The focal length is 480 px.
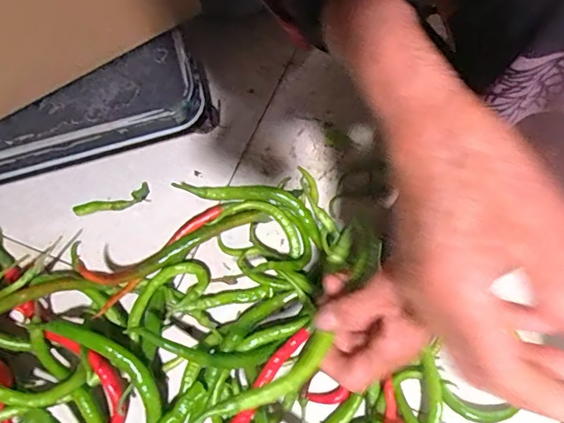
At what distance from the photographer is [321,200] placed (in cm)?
56.3

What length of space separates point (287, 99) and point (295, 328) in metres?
0.293

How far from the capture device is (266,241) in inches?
21.78

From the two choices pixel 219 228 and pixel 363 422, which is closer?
pixel 363 422

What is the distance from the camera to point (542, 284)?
178mm

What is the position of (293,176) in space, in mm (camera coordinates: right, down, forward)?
(14, -41, 572)

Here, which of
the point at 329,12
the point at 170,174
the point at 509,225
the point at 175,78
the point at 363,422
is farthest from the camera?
the point at 170,174

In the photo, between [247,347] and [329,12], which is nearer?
[329,12]

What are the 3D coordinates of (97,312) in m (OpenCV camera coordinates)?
(-0.194, 0.106, 0.515)

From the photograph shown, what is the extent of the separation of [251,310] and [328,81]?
309mm

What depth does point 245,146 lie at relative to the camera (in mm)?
593

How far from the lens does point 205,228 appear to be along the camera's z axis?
532 millimetres

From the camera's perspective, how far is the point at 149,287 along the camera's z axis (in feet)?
1.681

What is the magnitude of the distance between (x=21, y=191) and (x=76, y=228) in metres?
0.094

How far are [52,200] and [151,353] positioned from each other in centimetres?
23.7

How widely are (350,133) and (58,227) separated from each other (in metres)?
0.367

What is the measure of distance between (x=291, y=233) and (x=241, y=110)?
18.0 cm

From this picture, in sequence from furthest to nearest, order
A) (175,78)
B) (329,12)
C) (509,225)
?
(175,78), (329,12), (509,225)

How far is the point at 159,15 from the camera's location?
0.517m

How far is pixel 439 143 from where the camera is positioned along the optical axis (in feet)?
0.613

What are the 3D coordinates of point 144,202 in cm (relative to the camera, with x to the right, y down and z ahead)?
(-16.2, -1.1, 57.9)

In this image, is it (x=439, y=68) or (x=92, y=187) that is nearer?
(x=439, y=68)

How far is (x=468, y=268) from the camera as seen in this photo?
7.09 inches
